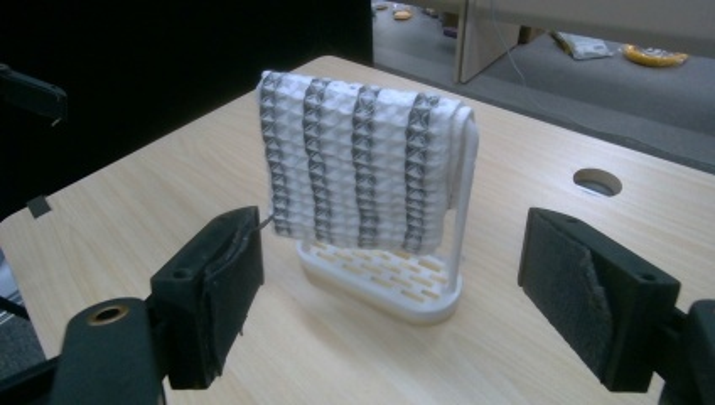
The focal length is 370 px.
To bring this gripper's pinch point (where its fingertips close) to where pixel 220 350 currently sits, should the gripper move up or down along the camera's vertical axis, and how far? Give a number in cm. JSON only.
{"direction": "down", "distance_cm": 2.3}

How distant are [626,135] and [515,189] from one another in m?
1.414

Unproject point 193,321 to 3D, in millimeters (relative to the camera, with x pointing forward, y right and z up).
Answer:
(66, -30, -22)

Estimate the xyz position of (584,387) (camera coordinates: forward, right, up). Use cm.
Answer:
(27.1, 16.9, -13.8)

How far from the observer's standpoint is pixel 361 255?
36.2cm

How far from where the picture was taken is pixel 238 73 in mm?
1298

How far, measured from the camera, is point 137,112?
1070 millimetres

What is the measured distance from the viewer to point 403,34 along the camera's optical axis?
2.371 m

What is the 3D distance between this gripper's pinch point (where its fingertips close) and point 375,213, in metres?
0.153

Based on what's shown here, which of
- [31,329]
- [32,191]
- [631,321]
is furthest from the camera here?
[31,329]

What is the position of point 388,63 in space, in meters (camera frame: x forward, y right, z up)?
(2.097, 0.182, 0.796)

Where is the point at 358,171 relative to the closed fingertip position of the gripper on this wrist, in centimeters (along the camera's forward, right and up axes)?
(13.0, -0.8, 2.7)

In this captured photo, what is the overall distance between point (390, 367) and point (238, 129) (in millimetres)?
430

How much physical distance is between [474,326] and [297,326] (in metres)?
0.155

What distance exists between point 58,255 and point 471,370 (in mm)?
458

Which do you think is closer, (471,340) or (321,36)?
(471,340)

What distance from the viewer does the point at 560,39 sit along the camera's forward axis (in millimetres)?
2053

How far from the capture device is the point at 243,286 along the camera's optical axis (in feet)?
0.279

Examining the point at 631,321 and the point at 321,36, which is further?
the point at 321,36

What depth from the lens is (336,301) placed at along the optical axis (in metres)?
0.342

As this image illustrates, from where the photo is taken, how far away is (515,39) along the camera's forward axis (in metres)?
2.058

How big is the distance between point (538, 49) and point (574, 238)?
237.6 centimetres

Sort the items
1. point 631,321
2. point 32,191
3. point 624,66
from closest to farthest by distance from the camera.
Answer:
point 631,321, point 32,191, point 624,66

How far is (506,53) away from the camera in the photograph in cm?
203.1

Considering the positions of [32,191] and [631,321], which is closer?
[631,321]

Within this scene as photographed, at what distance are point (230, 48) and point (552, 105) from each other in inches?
54.79

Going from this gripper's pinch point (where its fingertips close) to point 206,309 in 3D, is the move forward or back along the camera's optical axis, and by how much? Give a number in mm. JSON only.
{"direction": "back", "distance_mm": 44}
